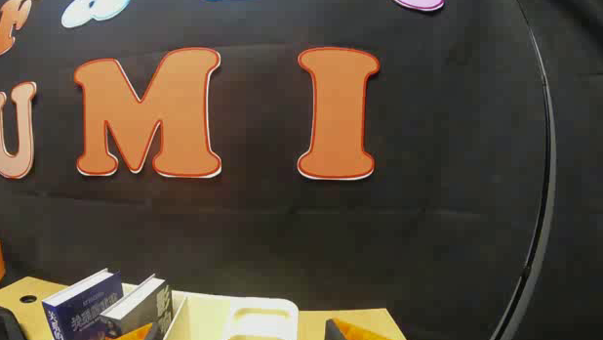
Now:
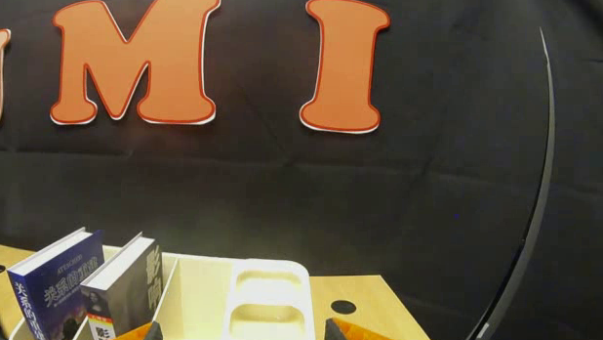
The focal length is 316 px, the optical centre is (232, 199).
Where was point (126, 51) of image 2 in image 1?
[140, 109]
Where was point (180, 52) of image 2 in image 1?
[187, 111]
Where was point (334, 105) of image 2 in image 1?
[329, 154]
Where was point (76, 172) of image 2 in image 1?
[102, 216]
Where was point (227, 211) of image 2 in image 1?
[238, 253]
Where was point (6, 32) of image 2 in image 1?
[31, 85]
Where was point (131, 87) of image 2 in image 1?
[146, 143]
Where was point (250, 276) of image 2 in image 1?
[247, 311]
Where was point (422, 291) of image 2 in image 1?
[429, 322]
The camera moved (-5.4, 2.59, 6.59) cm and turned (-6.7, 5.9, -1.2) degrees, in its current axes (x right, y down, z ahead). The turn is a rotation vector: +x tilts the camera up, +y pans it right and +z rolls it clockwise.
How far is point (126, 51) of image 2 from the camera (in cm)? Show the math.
In image 1: (140, 109)
Lens distortion: too large to triangulate
Depth ≈ 53.8 cm
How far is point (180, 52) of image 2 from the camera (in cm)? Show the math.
In image 1: (187, 111)
Lens distortion: too large to triangulate
Depth ≈ 53.2 cm
